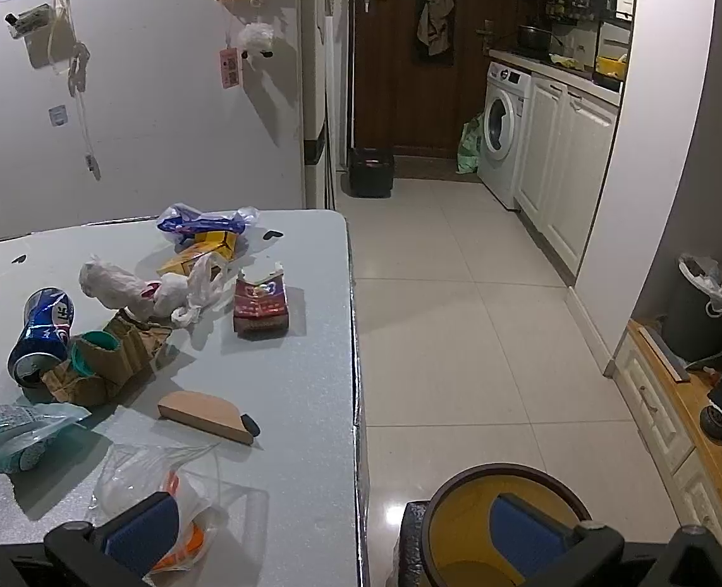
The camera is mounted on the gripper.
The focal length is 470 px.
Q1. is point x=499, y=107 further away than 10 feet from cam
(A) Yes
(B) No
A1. B

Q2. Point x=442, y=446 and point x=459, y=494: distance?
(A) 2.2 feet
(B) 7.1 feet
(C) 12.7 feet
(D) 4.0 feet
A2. A

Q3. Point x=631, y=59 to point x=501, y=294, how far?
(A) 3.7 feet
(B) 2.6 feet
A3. A

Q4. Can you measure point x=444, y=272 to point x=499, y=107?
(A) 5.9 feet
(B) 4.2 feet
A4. B

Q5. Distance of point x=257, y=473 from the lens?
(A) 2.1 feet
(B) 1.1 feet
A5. B

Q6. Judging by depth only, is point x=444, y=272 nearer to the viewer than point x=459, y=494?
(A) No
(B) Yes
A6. A

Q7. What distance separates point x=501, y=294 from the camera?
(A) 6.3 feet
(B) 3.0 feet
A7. A

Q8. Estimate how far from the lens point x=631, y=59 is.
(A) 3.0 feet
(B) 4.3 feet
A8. B

